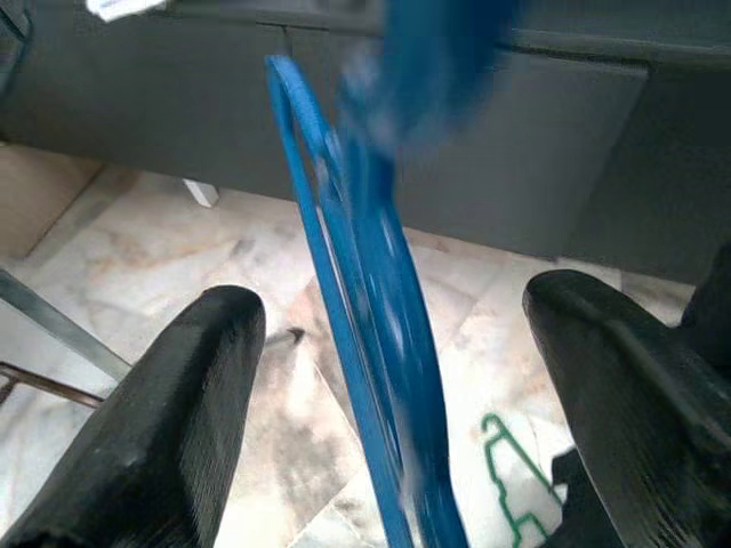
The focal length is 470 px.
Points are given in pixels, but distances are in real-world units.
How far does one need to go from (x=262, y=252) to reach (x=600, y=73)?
0.747 metres

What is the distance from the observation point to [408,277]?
8.2 cm

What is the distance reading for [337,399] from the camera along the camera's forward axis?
2.731 feet

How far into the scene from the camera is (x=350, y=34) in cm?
48.1

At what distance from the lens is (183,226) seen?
106.7 centimetres

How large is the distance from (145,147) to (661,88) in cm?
77.3

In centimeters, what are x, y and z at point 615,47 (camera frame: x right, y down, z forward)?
(21.6, -20.3, 41.2)

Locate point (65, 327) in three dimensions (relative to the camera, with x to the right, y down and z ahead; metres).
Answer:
(-0.299, 0.050, 0.456)

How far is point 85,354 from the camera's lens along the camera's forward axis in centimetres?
48.8

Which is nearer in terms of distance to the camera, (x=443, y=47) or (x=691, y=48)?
(x=443, y=47)

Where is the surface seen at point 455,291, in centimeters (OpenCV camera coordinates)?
(16.5, 3.1, 92.0)

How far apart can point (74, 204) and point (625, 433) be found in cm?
132.5

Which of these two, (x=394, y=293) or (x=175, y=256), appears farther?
(x=175, y=256)

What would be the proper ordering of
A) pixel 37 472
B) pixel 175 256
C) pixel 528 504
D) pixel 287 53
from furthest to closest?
pixel 175 256 > pixel 37 472 > pixel 528 504 > pixel 287 53

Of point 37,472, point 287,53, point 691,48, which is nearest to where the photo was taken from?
point 691,48

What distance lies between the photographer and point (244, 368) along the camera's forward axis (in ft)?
0.293

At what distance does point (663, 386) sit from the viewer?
0.205 feet

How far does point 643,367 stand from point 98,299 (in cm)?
110.5

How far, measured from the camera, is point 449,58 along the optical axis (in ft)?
0.218

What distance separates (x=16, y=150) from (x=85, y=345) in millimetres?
755

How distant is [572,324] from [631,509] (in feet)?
0.097

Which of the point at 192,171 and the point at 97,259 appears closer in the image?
the point at 192,171

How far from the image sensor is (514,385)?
0.816m
